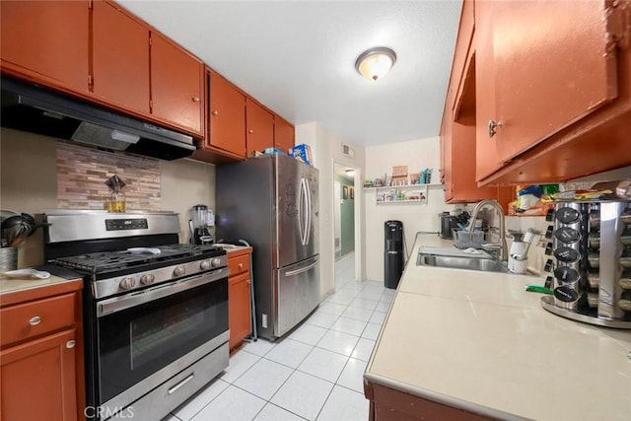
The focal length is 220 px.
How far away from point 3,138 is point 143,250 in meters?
0.86

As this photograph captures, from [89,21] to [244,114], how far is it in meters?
1.08

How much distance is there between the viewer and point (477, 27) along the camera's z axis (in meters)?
0.94

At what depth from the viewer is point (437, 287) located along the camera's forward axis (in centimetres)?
96

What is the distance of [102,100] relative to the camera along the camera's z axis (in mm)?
1172

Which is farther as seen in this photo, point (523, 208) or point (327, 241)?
point (327, 241)

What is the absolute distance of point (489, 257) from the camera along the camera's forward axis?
58.8 inches

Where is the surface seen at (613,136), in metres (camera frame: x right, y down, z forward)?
(0.52, -0.13, 0.38)

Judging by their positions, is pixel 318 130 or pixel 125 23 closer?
pixel 125 23

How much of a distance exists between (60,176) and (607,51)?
2.16 metres

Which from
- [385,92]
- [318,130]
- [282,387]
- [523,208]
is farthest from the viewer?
[318,130]

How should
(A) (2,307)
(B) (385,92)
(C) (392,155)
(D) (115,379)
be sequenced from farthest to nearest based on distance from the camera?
1. (C) (392,155)
2. (B) (385,92)
3. (D) (115,379)
4. (A) (2,307)

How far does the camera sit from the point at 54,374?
3.02 ft

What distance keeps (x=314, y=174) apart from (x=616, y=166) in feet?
6.79

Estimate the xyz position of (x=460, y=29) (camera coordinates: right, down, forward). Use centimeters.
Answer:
(86, -107, 131)

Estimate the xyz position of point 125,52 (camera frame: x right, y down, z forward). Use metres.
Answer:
(-1.09, -0.91, 1.28)

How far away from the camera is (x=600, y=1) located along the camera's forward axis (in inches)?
11.1

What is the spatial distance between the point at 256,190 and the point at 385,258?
2.38 m

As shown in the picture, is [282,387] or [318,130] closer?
[282,387]

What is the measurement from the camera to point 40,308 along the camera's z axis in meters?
0.89

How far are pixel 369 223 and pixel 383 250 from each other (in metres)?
0.53

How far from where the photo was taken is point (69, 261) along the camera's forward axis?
1144 millimetres

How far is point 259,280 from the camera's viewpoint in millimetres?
2057
